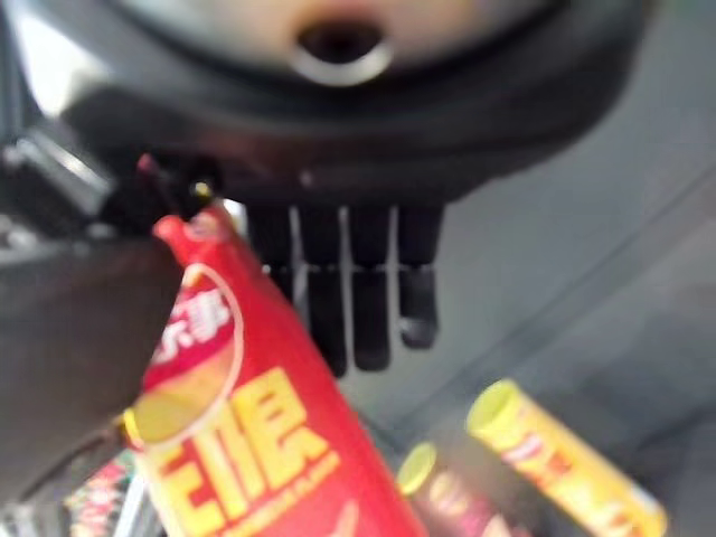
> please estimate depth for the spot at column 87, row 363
6.1 centimetres
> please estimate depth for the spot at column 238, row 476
7.8 centimetres
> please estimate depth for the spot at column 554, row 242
40.1 centimetres
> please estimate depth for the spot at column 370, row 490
8.9 centimetres
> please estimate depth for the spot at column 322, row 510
8.3 centimetres
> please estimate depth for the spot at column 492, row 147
5.9 centimetres
